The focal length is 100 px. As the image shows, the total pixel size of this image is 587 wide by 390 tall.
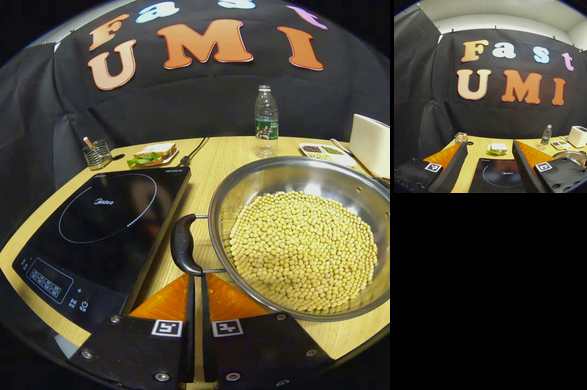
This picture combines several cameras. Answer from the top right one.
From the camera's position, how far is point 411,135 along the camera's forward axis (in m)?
0.492

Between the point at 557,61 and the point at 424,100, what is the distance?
4.687 feet

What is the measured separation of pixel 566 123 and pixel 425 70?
1.562 m

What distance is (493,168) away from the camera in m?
0.282

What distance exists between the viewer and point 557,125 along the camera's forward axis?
0.756m

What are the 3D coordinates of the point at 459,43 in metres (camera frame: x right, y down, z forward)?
(-0.340, -0.692, 0.892)

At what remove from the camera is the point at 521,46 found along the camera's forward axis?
33.04 inches

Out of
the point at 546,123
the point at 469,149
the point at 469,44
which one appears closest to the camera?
the point at 469,149

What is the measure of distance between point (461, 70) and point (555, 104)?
99.0 cm

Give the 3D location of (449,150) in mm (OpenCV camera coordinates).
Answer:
(-53, 81, 98)

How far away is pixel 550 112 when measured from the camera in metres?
0.770

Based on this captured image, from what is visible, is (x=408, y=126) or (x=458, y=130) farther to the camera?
(x=458, y=130)

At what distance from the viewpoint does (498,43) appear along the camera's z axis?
2.819 ft

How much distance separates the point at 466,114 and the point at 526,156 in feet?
2.581

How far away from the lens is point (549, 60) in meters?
0.806

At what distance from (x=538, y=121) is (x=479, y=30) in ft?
4.278

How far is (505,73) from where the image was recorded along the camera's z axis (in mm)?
813

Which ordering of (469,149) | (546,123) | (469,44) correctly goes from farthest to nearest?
(469,44) > (546,123) > (469,149)

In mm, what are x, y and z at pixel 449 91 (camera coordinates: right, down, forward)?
(-385, -54, 849)

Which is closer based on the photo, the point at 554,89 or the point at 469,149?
the point at 469,149

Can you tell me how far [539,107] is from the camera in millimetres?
778

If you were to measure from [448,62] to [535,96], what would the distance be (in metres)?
0.931

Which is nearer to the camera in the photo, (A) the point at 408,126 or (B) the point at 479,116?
(A) the point at 408,126
